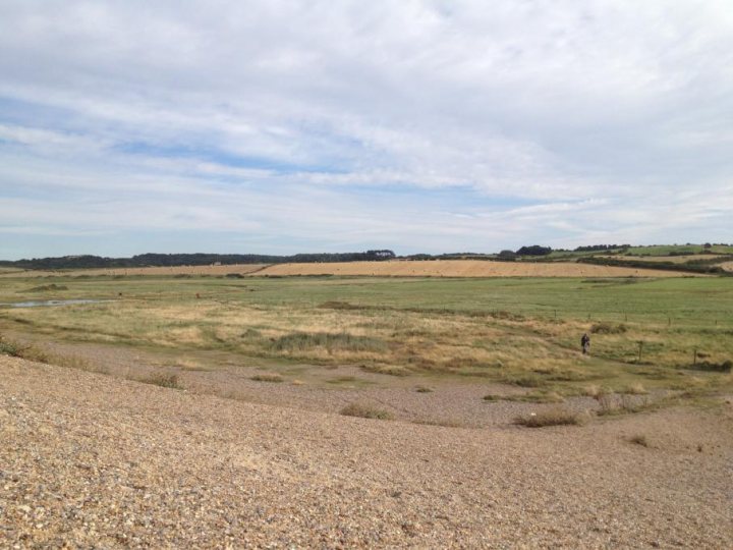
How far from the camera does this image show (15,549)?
4.80 m

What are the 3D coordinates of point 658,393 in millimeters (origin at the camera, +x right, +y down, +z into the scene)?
(11880, 4831, 24484)

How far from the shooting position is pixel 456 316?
57.2 meters

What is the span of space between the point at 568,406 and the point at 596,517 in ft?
44.3

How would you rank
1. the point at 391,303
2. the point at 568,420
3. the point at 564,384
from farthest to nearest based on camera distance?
the point at 391,303, the point at 564,384, the point at 568,420

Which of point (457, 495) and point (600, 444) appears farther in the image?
point (600, 444)

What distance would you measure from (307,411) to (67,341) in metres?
30.1

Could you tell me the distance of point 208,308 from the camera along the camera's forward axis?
221 feet

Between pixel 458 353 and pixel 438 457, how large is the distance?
76.0 ft

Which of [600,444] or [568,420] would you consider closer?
[600,444]

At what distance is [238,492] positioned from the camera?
24.4ft

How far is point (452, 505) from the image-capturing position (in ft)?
28.4

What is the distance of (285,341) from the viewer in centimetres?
3834

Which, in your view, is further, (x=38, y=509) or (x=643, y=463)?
(x=643, y=463)

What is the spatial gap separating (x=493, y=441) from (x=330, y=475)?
6.08m

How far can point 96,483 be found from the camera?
654 cm

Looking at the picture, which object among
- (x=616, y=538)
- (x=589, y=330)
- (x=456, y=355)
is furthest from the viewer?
(x=589, y=330)

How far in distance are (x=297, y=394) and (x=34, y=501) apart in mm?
17609

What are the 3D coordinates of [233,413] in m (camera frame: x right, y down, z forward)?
(-2.97, 3.09, 13.45)

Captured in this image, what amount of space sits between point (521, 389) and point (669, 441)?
10.6 metres

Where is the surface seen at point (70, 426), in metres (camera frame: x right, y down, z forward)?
(-4.31, 2.20, 8.77)

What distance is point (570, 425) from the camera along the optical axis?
1755 centimetres

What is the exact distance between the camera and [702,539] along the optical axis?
852 centimetres
